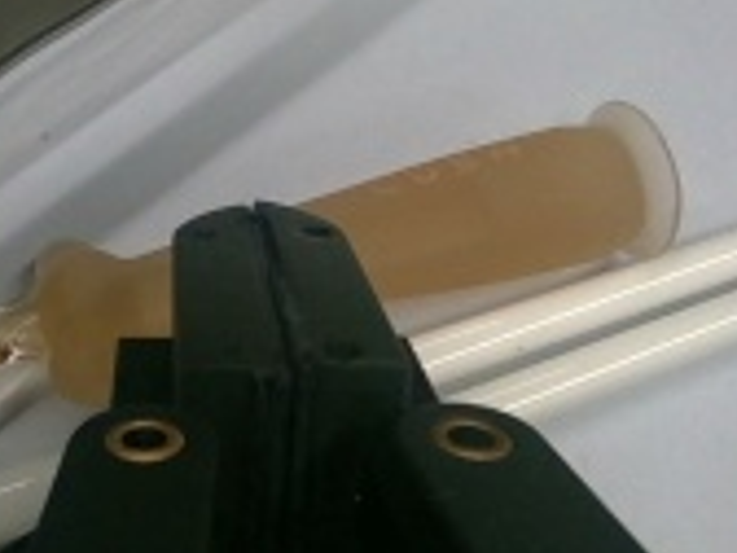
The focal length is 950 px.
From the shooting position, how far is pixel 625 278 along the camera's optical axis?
132 millimetres

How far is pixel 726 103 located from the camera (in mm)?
155

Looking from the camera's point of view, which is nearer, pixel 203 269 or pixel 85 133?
pixel 203 269

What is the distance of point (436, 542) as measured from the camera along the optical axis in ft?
0.214

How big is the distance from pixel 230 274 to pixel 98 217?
0.049m

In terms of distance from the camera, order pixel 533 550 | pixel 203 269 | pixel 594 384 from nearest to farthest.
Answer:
1. pixel 533 550
2. pixel 203 269
3. pixel 594 384

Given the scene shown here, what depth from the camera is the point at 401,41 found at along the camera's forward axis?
0.496ft

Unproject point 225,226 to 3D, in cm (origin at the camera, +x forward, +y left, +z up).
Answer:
(9.5, 1.4, 0.5)

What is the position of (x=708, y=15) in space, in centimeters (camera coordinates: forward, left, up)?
(16.3, -5.2, 4.2)

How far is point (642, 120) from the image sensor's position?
0.150m

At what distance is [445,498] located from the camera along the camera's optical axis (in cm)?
6.7

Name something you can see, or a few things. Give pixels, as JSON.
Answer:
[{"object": "amber spoon", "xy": [111, 326]}]

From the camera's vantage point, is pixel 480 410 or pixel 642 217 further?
pixel 642 217

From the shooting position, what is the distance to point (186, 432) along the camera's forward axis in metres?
0.070

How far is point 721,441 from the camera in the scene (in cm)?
13.0

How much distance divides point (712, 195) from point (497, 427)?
0.084 m

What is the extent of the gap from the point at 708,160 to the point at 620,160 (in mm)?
25

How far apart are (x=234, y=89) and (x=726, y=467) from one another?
3.22 inches
